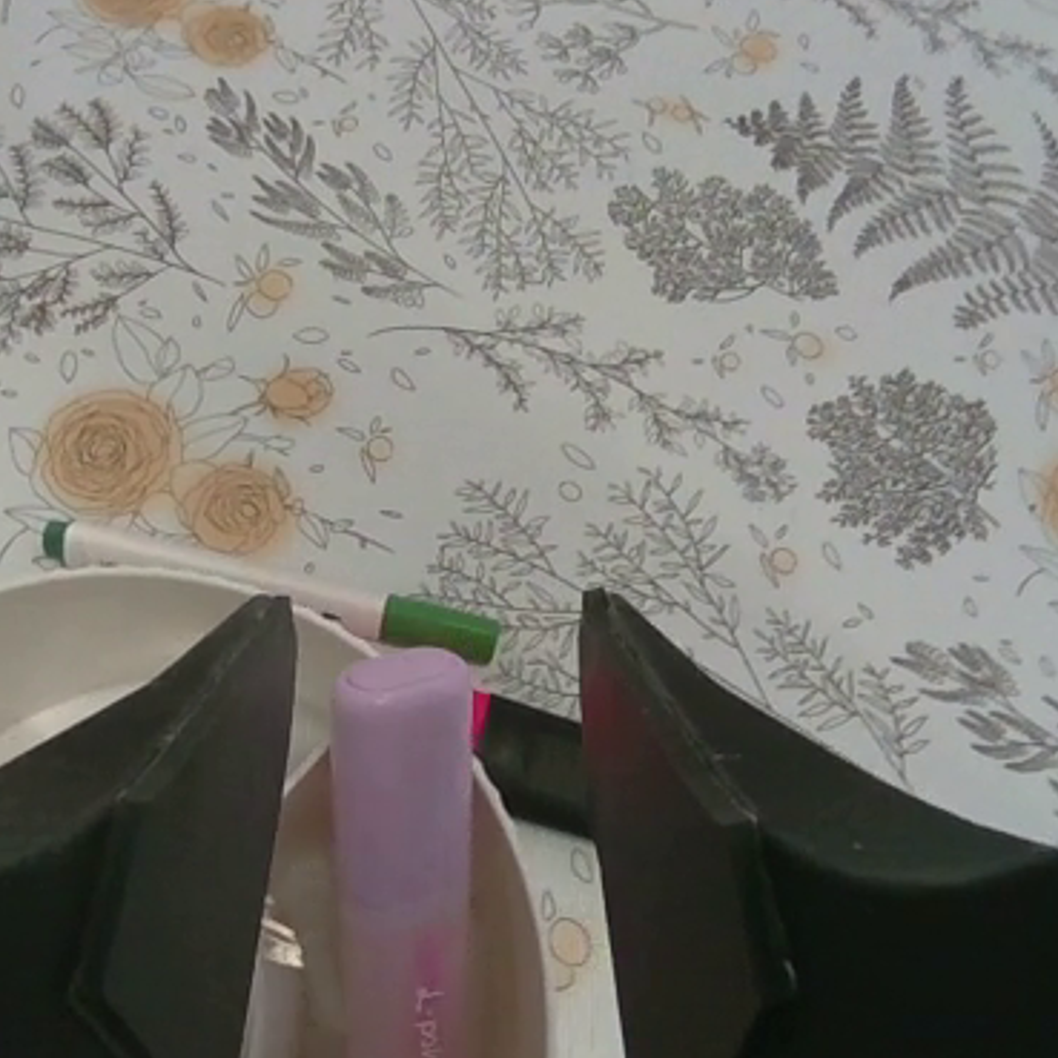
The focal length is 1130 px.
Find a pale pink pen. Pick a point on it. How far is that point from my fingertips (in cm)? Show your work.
Where the fingertips would meet: pixel (435, 622), depth ≈ 14.9 cm
Pale pink pen: pixel (402, 706), depth ≈ 17.6 cm
Forward = object depth − fingertip depth = 17.6 − 14.9 = 2.7 cm
Right of the fingertips ≈ -0.5 cm
Down from the fingertips ≈ 1.7 cm
Distance = √(forward² + right² + down²) = √(2.7² + (-0.5)² + 1.7²) = 3.2 cm
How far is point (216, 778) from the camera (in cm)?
10.1
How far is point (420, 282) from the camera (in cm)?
34.6
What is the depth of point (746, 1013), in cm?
6.8
